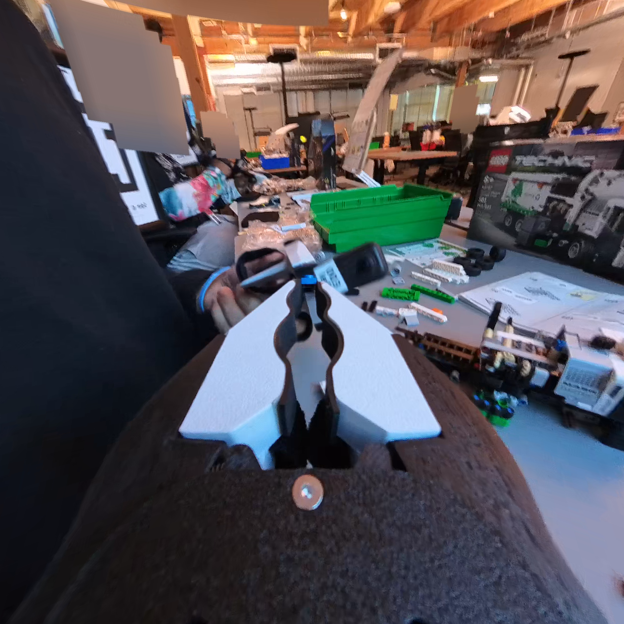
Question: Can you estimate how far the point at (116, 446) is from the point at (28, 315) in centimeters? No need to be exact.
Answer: 14 cm

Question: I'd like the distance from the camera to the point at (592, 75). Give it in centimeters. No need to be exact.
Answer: 439 cm

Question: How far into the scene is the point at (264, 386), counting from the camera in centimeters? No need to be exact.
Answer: 8 cm

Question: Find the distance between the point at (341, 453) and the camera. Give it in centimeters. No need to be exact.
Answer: 21 cm

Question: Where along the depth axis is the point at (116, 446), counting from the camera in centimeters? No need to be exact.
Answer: 6 cm

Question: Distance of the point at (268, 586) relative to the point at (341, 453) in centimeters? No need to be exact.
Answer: 19 cm

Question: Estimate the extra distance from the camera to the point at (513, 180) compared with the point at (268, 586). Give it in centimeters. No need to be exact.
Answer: 46 cm

